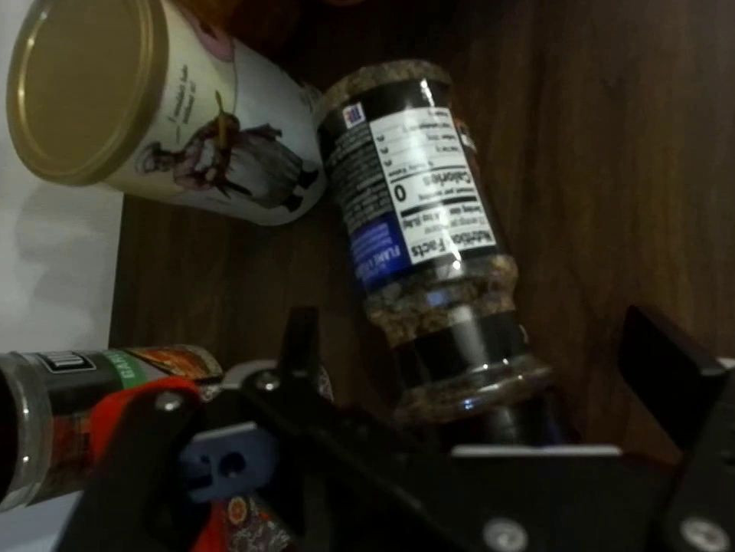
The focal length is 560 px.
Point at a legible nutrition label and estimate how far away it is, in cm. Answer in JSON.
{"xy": [439, 208], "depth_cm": 16.7}
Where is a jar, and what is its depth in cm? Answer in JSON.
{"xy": [436, 269], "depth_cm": 16.5}
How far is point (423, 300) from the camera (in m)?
0.17
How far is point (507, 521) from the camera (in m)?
0.07
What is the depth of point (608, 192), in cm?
19.0
